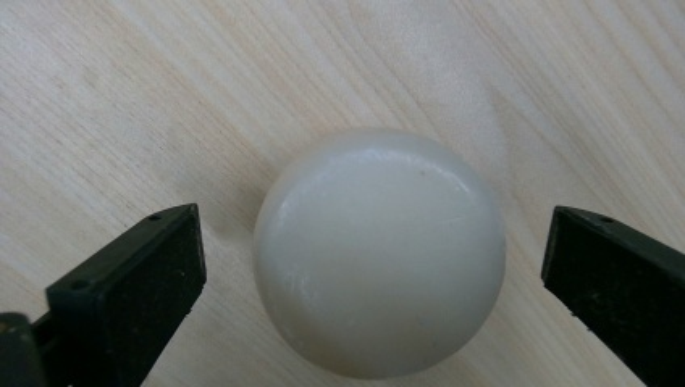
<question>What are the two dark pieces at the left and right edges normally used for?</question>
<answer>Gripping and holding objects</answer>
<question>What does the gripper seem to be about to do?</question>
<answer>It seems to be lining up to grasp the round, off-white object between its jaws.</answer>
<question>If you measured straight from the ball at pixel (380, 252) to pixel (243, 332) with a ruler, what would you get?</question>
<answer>~66 millimetres</answer>
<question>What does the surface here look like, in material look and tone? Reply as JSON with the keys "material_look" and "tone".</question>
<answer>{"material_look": "wood grain", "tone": "light"}</answer>
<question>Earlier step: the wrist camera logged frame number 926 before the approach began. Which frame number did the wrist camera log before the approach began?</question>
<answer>The wrist camera logged frame number 926.</answer>
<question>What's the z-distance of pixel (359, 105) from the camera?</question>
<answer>~113 millimetres</answer>
